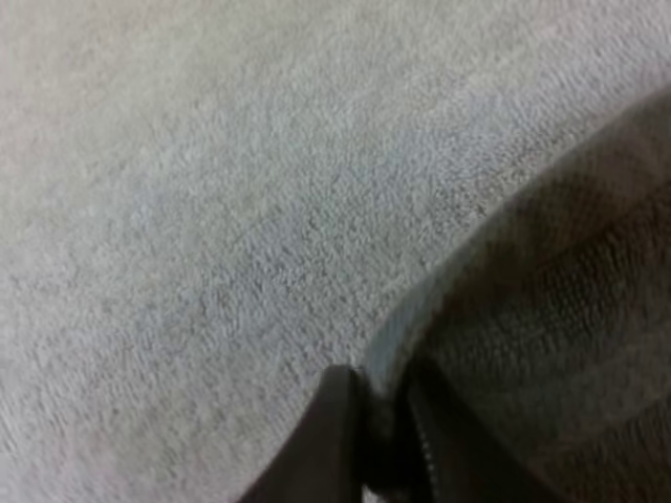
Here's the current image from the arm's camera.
Quick check: how far is the spot at (262, 23) from the spot at (18, 341) (centimeters)? Answer: Best guess: 15.0 cm.
camera to the spot at (18, 341) distance pls
In centimeters, please. Answer: Around 23.9 cm.
Depth of the spot at (164, 111) from the viewer (centimeters)? Answer: Close to 24.6 cm.
I want to know how far the spot at (173, 124) is from the camera. In centimeters, please. Answer: Approximately 24.2 cm.
Give me the depth of the spot at (316, 38). In centimeters, please. Answer: Approximately 23.1 cm.
The spot at (316, 38) to the spot at (164, 111), how far (centimeters)? Answer: Best guess: 6.5 cm.
Does the spot at (210, 139) fall at a range of less than 14 cm from the camera? Answer: no
